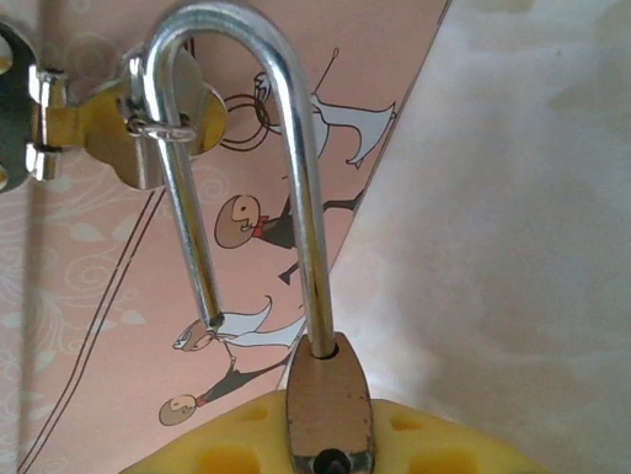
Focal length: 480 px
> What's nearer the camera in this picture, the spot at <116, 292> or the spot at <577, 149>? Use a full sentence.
Of the spot at <116, 292> and the spot at <577, 149>, the shallower in depth is the spot at <577, 149>.
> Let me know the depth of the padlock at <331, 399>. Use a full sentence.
In camera coordinates, the padlock at <331, 399> has a depth of 7.5 cm.
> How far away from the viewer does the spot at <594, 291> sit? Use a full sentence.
Relative to the camera, the spot at <594, 291> sits at a depth of 7.5 cm.
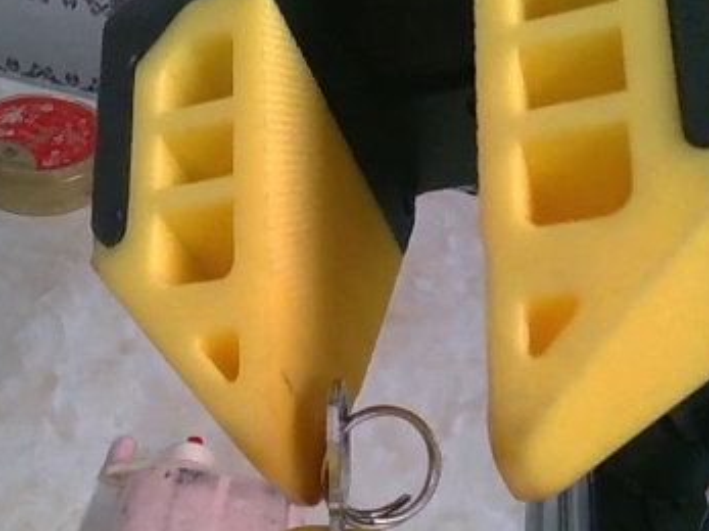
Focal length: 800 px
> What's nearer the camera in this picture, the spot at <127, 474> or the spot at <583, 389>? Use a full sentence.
Of the spot at <127, 474> and the spot at <583, 389>, the shallower in depth is the spot at <583, 389>.
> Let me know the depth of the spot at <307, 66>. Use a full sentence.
In camera coordinates, the spot at <307, 66> has a depth of 11.7 cm.
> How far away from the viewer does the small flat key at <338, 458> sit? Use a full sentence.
Relative to the camera, the small flat key at <338, 458> sits at a depth of 9.3 cm.
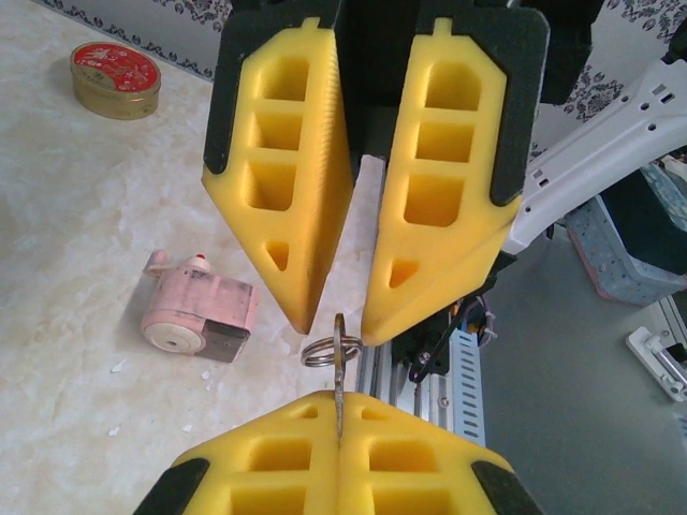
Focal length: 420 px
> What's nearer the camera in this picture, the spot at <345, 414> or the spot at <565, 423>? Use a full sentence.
Of the spot at <345, 414> and the spot at <565, 423>, the shallower in depth is the spot at <345, 414>.
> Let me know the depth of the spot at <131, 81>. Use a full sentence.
In camera coordinates, the spot at <131, 81> has a depth of 50.6 cm.
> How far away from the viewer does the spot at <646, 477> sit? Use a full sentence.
Relative to the camera, the spot at <646, 477> sits at a depth of 52.6 cm.
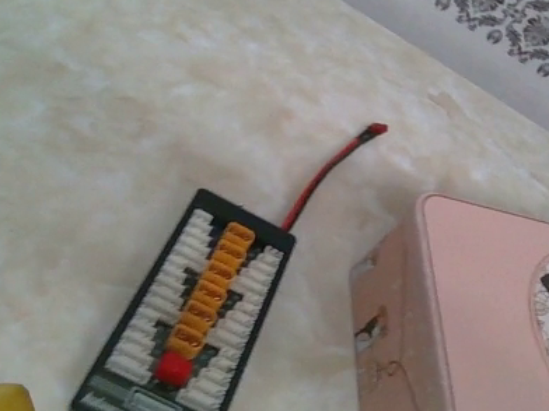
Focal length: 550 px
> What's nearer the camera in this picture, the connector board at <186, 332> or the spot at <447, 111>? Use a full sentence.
Of the connector board at <186, 332> and the spot at <447, 111>, the shallower in depth is the connector board at <186, 332>.
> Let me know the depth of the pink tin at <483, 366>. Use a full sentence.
In camera coordinates, the pink tin at <483, 366> has a depth of 25.0 cm.
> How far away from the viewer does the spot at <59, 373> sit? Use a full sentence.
Relative to the camera, the spot at <59, 373> sits at a depth of 26.8 cm.
